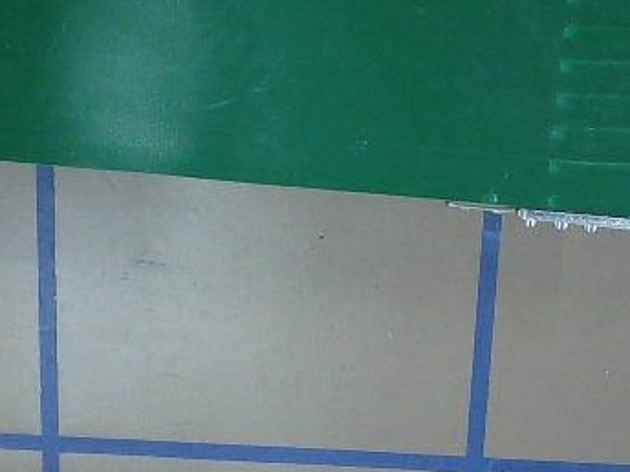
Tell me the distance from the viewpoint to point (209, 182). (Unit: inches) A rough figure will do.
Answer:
19 inches.
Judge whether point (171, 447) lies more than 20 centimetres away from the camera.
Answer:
Yes.
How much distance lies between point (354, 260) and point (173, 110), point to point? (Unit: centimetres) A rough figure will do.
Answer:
14 centimetres.
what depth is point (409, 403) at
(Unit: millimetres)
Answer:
487 millimetres.
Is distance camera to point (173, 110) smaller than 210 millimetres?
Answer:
No.
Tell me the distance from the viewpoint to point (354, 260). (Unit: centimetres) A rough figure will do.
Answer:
47 centimetres.
